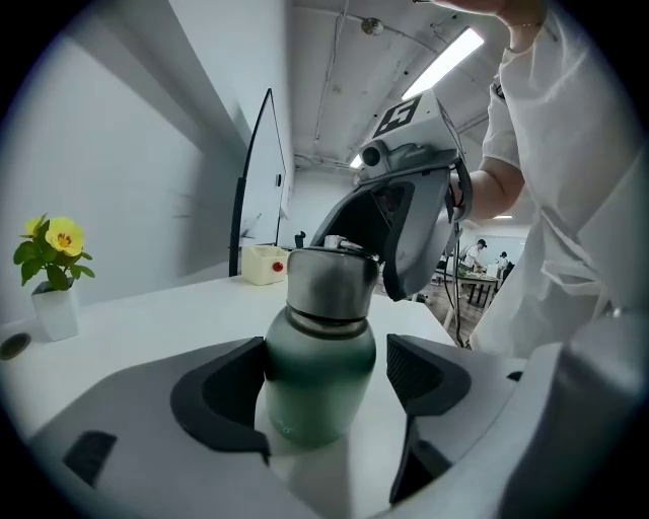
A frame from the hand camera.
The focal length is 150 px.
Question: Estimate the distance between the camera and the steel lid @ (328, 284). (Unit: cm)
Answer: 8.0 cm.

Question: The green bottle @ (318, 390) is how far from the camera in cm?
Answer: 7.6 cm.

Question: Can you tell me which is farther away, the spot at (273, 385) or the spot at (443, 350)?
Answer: The spot at (273, 385).

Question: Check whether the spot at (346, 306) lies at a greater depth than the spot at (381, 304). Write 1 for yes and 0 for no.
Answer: 0

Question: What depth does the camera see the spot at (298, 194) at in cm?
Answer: 435.3 cm.

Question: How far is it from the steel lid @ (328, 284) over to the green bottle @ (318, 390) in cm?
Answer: 6.6 cm.

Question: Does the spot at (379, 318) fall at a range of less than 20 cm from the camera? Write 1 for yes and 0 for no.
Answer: 0

